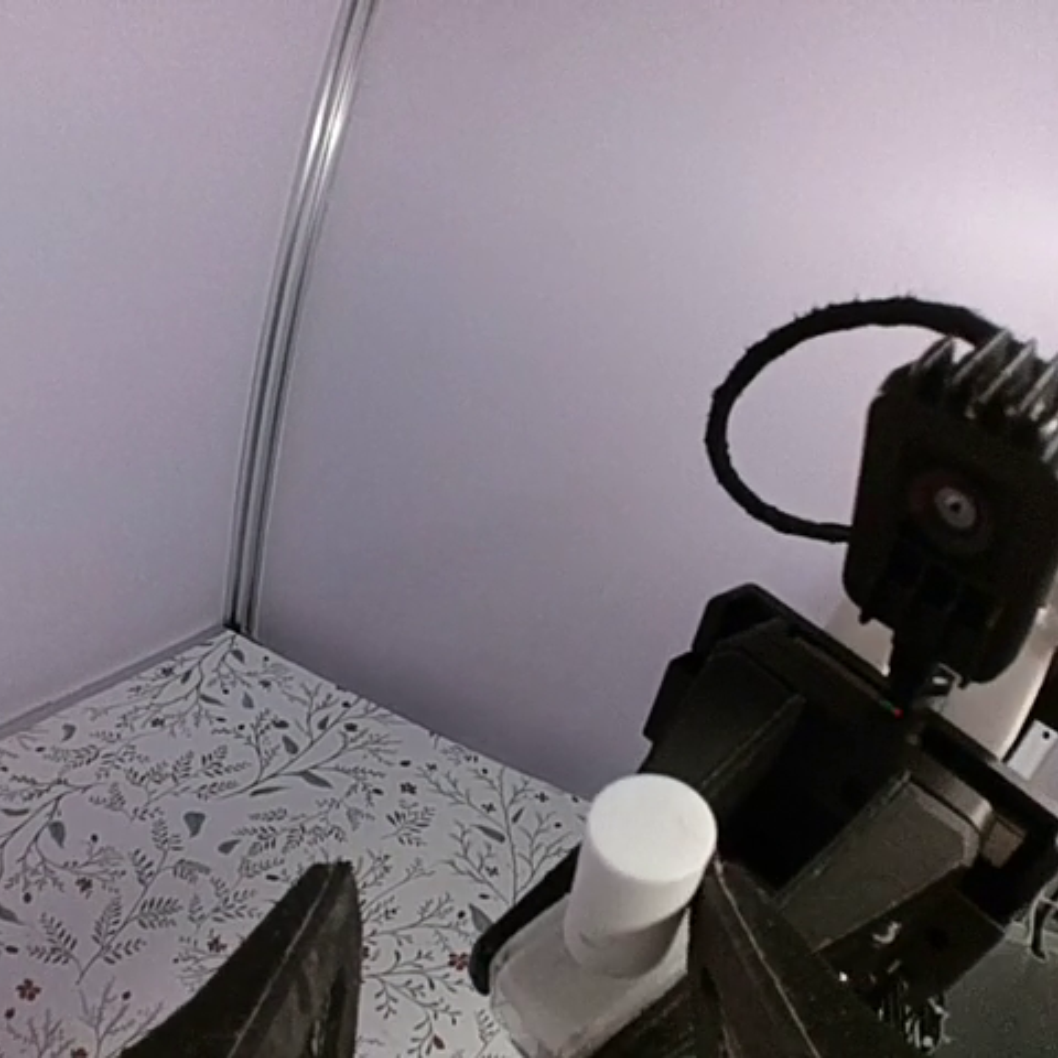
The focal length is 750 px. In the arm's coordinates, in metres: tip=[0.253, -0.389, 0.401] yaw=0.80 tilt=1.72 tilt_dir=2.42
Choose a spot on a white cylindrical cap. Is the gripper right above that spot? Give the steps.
White cylindrical cap: pixel (649, 832)
Going straight down, the gripper lands at: (497, 964)
Gap right in the picture ≈ 0.009 m
Gap up in the picture ≈ -0.006 m (measured in the arm's xy plane; from this camera angle, the point appears above the landing spot)
Picture right, in the arm's axes = (cos(yaw), sin(yaw)) = (cos(0.80), sin(0.80)) = (0.697, 0.717)
Picture up, in the arm's axes = (-sin(yaw), cos(yaw)) = (-0.717, 0.697)
Move = gap right × picture right + gap up × picture up = 0.009 × (0.697, 0.717) + (-0.006) × (-0.717, 0.697) = (0.011, 0.002) m
Target = tip + move = (0.253, -0.389) + (0.011, 0.002) = (0.264, -0.387) m
Length of the move = √(0.011² + 0.002²) = 0.011 m
Lined up (within 0.02 m)? 0.011 < 0.02, so yes
